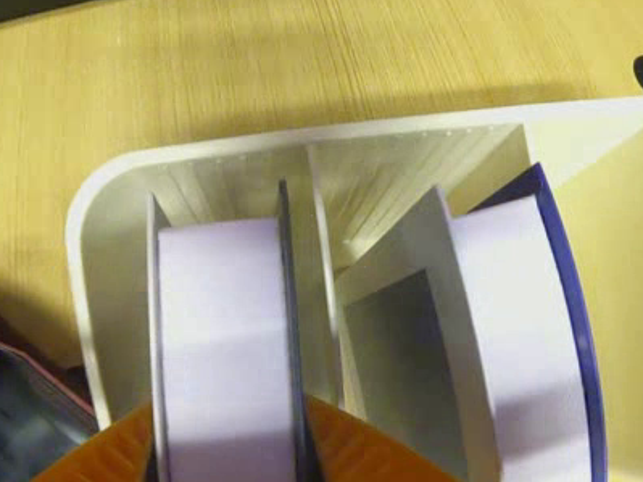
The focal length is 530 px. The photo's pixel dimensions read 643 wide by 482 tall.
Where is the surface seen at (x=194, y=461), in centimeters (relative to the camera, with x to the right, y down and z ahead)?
(-2.7, 6.0, 10.9)

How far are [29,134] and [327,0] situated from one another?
10.68 inches

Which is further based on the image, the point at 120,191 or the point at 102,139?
the point at 102,139

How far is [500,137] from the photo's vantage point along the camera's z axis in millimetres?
190

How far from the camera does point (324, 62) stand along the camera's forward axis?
0.371 metres

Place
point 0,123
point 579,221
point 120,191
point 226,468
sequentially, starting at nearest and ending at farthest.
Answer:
point 226,468, point 120,191, point 579,221, point 0,123

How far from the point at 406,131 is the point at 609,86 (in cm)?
35.0

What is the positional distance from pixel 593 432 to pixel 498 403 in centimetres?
2.8

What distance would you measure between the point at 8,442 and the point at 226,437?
24.8cm

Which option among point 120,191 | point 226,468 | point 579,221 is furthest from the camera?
point 579,221

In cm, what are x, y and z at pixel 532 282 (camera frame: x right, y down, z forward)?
(5.1, 1.2, 11.6)

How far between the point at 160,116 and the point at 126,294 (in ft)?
0.711

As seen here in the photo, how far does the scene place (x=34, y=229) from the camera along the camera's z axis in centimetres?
33.8

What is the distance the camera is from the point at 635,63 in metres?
0.412

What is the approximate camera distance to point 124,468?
100 mm

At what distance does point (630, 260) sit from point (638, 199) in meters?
0.035

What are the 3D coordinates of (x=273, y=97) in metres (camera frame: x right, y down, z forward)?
(-0.033, -0.118, 0.362)

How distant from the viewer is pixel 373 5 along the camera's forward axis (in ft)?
1.254

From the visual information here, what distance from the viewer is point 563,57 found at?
1.305 feet

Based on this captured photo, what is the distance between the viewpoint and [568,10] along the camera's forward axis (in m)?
0.409

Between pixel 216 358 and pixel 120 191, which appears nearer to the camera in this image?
pixel 216 358

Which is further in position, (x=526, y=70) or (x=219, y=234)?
(x=526, y=70)

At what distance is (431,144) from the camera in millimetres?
186
